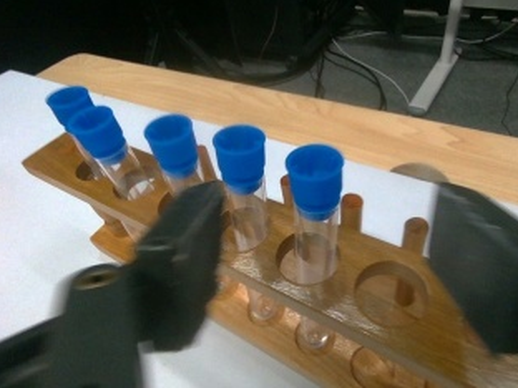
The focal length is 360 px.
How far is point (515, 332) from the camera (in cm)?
6.5
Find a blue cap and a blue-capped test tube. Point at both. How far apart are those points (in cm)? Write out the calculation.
Blue cap: pixel (316, 160), depth ≈ 10.8 cm
Blue-capped test tube: pixel (170, 135), depth ≈ 12.6 cm
Difference across the image ≈ 5.1 cm
Depth difference = 12.6 - 10.8 = 1.8 cm
Total distance = √(difference across the image² + depth difference²) = √(5.1² + 1.8²) = 5.4 cm
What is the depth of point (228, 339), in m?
0.20
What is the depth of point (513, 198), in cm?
26.3
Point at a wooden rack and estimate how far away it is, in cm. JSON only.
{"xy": [405, 344], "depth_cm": 10.5}
